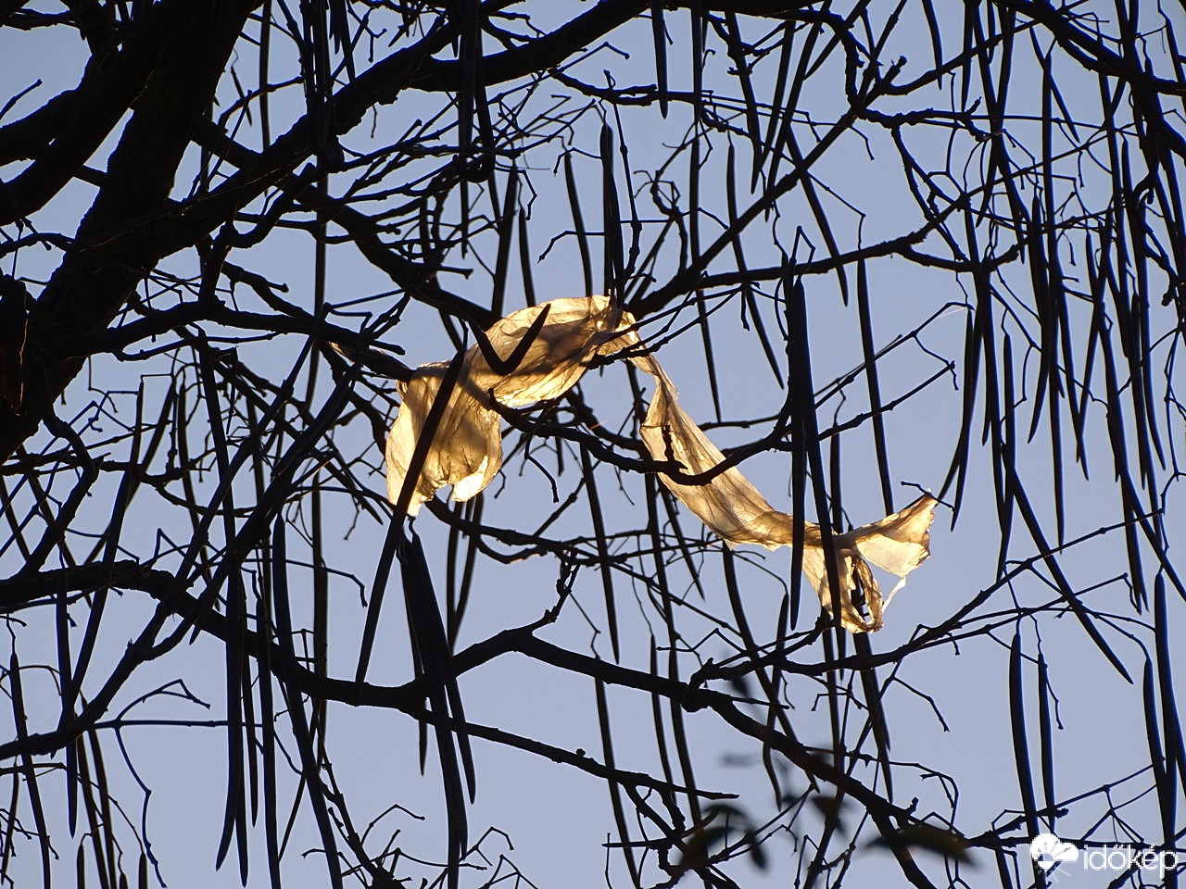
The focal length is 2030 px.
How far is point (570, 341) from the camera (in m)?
2.032
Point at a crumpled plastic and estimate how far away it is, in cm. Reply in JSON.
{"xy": [662, 439], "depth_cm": 218.6}
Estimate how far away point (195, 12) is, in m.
2.047
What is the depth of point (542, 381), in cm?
203.7
